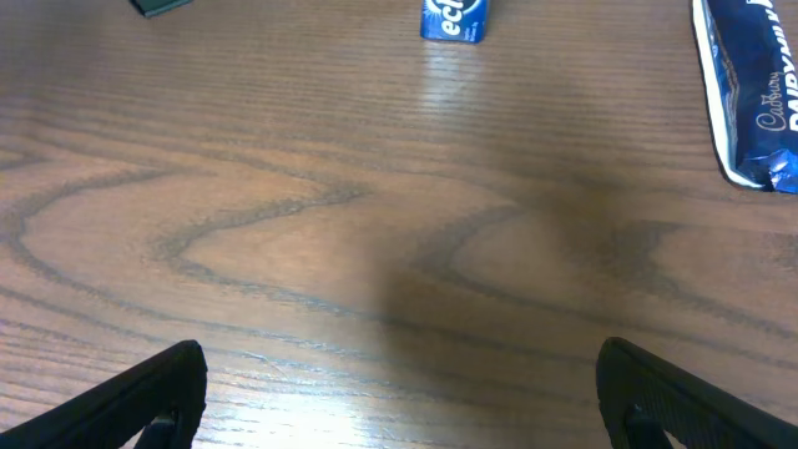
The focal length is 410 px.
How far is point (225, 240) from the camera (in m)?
0.212
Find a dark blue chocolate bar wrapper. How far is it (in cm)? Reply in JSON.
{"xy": [743, 49], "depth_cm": 21.2}
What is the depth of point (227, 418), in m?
0.183
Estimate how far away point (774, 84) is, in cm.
19.4
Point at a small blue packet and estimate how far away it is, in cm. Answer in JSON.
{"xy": [442, 25], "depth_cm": 23.7}
